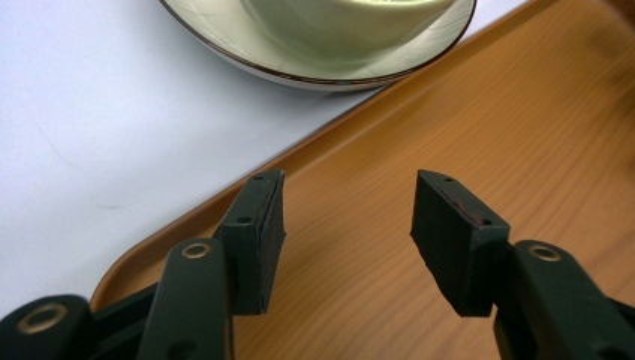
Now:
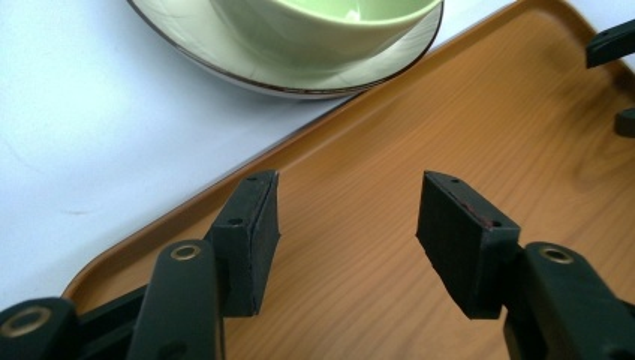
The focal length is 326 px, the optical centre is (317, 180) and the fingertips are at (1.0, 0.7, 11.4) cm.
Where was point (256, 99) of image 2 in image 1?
[285, 94]
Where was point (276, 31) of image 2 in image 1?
[302, 18]
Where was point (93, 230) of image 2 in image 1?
[128, 225]
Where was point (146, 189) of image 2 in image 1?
[178, 185]
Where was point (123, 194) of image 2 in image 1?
[156, 190]
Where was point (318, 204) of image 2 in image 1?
[339, 205]
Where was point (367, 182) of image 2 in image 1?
[395, 179]
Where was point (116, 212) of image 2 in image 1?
[149, 207]
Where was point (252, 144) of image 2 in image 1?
[280, 139]
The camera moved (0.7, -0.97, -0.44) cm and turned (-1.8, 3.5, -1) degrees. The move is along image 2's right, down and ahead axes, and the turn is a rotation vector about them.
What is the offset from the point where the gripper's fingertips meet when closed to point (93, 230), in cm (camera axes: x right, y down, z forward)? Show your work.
Match in image 1: (128, 225)
Lens distortion: small
Without the rotation = (128, 225) rotated by (1.8, -3.5, 1) degrees = (100, 213)
Shift in y = 213 - 230 = -17 px
Pixels from centre = 213 - 180 = 33 px
Depth = (focal length * move down - pixels from centre * move ahead) / shift = (326 * (-0.97) - 33 * (-0.44)) / (-17) = (-316.22 - (-14.52)) / (-17) = -301.7 / (-17) = 17.7 cm
Right of the camera ≈ -12.3 cm
Down from the camera ≈ 2.8 cm
From the fingertips = (right, down, depth) - fingertips = (-12.3, 2.8, 17.7) - (1.0, 0.7, 11.4) = (-13.3, 2.1, 6.3) cm
Would the fingertips close on that exact spot? no
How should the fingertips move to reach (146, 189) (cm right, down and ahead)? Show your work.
Match in image 1: (178, 185)
Lens distortion: small
Without the rotation = (178, 185) rotated by (1.8, -3.5, 1) degrees = (154, 172)
Shift in y = 172 - 189 = -17 px
Pixels from centre = 172 - 180 = -8 px
Depth = (focal length * move down - pixels from centre * move ahead) / shift = (326 * (-0.97) - (-8) * (-0.44)) / (-17) = (-316.22 - 3.52) / (-17) = -319.74 / (-17) = 18.8 cm
Right of the camera = (x - centre x) * depth / focal length = (146 - 317) * 18.8 / 326 = -9.9 cm
Down from the camera = (y - centre y) * depth / focal length = (189 - 180) * 18.8 / 326 = 0.5 cm
From the fingertips = (right, down, depth) - fingertips = (-9.9, 0.5, 18.8) - (1.0, 0.7, 11.4) = (-10.9, -0.2, 7.4) cm
Would the fingertips close on that exact spot? no
